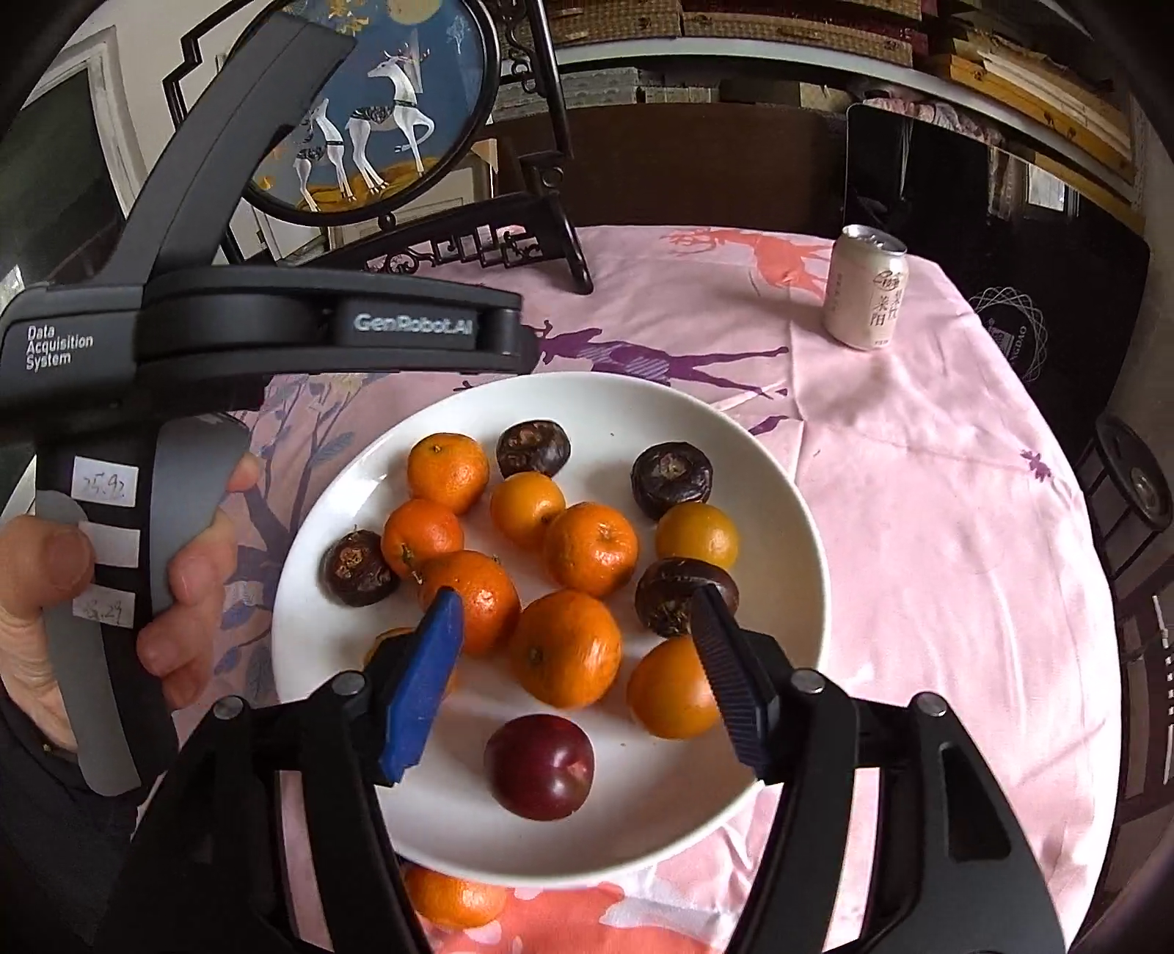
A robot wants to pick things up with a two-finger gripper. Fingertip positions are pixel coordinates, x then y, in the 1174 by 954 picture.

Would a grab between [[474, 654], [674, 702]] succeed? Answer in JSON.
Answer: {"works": true}

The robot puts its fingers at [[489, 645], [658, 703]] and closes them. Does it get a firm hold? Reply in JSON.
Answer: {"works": true}

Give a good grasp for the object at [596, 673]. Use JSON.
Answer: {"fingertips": [[501, 701], [641, 625]]}

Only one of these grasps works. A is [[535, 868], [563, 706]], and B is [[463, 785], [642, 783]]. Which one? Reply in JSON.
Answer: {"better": "B", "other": "blocked"}

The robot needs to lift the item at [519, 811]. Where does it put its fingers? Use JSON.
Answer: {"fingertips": [[462, 794], [644, 749]]}

